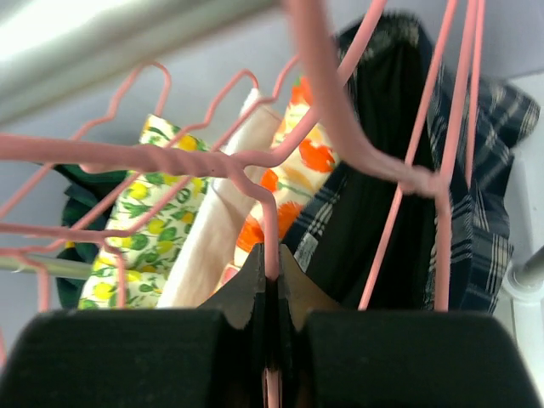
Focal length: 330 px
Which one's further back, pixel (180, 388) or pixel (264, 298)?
Pixel (264, 298).
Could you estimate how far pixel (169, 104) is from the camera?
~60.0cm.
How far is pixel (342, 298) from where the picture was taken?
~21.5cm.
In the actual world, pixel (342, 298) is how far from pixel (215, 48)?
~39.3cm.
